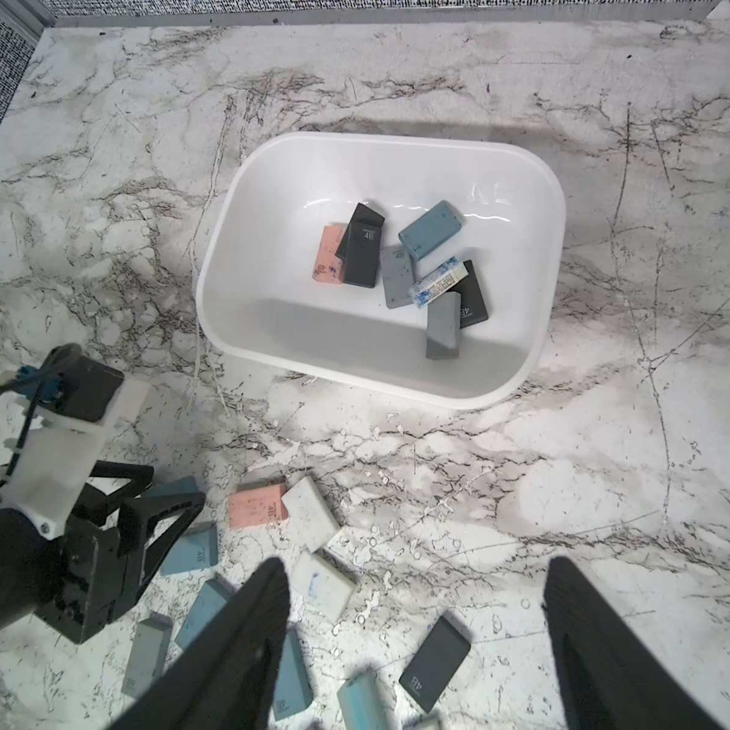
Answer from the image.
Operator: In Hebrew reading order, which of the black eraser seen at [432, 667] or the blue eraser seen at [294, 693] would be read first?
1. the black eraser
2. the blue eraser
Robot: 1.
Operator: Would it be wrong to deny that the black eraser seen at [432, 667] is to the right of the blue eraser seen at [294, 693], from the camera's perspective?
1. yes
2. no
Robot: 1.
